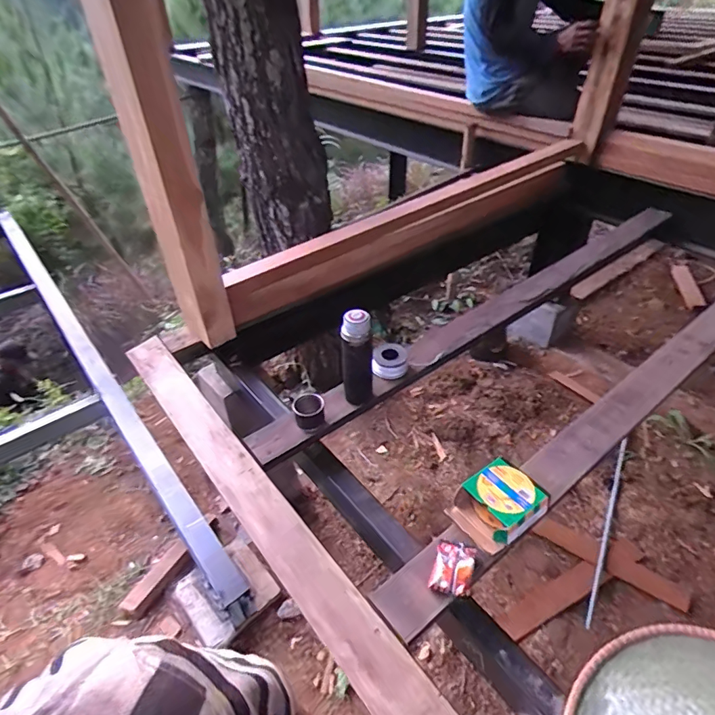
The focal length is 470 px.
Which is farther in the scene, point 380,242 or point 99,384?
point 99,384

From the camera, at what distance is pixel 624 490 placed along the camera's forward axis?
171.8cm

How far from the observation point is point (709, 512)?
1.639m

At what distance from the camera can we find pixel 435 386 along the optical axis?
223.9cm

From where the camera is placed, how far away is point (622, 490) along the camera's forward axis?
5.621 feet

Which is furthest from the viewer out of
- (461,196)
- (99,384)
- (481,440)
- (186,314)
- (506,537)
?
(99,384)

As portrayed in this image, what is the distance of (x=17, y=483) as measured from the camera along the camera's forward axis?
204.1 cm

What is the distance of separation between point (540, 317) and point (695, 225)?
0.793 metres

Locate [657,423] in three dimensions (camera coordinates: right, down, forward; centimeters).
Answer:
(125.7, 27.6, 197.1)

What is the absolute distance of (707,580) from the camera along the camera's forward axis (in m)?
1.463

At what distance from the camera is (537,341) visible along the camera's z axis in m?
2.560

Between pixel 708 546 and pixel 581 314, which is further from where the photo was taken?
pixel 581 314

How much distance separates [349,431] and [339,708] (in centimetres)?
101.0

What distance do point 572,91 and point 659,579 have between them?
195.3 cm

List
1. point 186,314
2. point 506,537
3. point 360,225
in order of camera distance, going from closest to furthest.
1. point 506,537
2. point 186,314
3. point 360,225

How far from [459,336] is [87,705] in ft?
3.911

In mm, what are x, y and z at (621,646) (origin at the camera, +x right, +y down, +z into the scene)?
(380, 416, 677)

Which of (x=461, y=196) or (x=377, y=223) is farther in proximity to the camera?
(x=461, y=196)

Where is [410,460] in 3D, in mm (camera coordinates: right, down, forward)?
(216, 417, 1915)

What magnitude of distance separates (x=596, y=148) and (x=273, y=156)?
130.5 cm

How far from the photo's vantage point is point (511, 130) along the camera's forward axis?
2251 millimetres

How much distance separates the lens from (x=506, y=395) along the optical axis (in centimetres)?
211.3

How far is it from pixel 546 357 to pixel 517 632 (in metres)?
1.366
